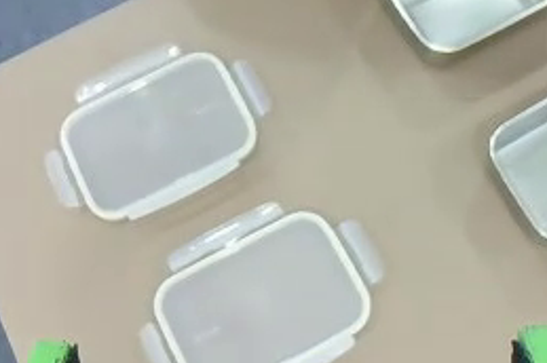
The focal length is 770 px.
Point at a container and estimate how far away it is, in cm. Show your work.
Position in the image: (262, 300)
Endpoints: (148, 359), (373, 247)
Span in the image = √((373 - 148)² + (359 - 247)²) = 251 px
Actual span ≈ 24.0 cm
Depth = focal length · actual span / span in the image = 770 · 24.0 / 251 = 73.6 cm
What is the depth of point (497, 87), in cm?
77.9
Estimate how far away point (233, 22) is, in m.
0.813
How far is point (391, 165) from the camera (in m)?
0.754
